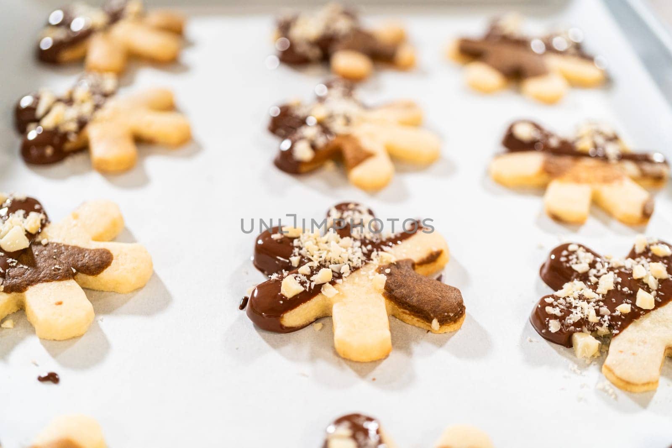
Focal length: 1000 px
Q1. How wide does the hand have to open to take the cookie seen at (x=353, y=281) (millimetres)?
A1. 73 millimeters

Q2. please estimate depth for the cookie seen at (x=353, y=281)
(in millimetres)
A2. 357 millimeters

